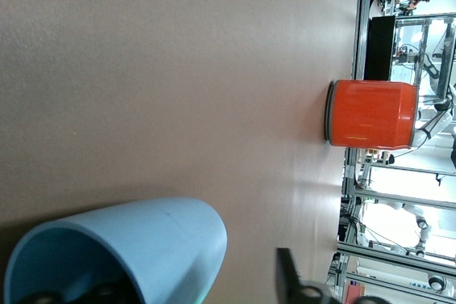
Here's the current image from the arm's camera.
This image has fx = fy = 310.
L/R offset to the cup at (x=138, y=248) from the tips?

left by 2.8 cm

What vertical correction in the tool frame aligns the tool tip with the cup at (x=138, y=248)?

up by 2.9 cm

